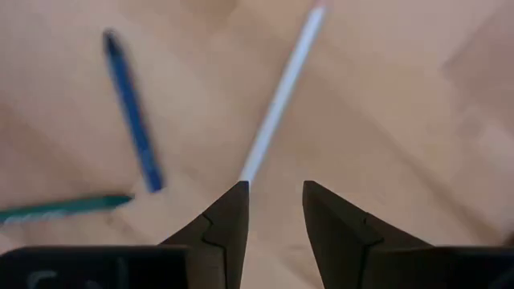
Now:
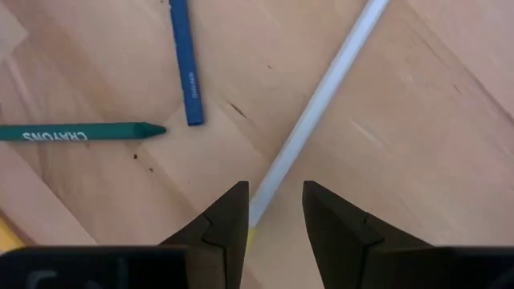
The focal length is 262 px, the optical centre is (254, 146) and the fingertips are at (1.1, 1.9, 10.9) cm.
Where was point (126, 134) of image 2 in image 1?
[98, 206]
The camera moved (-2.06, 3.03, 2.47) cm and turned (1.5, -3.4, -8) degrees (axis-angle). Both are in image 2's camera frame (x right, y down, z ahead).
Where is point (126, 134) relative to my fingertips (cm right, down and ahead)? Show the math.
Same point in image 1: (98, 206)
Lens distortion: small
Without the rotation = (98, 206) rotated by (-1.5, 3.4, 8) degrees = (111, 190)
Disparity in y = 190 - 134 = 56 px
Pixels from centre = 190 - 146 = 44 px
Depth = (focal length × move down - pixels from centre × move ahead) / disparity = (262 × 3.03 - 44 × 2.47) / 56 = (793.86 - 108.68) / 56 = 685.18 / 56 = 12.2 cm
Right of the camera = (x - centre x) × depth / focal length = (126 - 254) × 12.2 / 262 = -6.0 cm
Down from the camera = (y - centre y) × depth / focal length = (134 - 146) × 12.2 / 262 = -0.6 cm
From the fingertips = (right, down, depth) - fingertips = (-6.0, -0.6, 12.2) - (1.1, 1.9, 10.9) = (-7.1, -2.5, 1.3) cm
Is that point where the fingertips would close? no
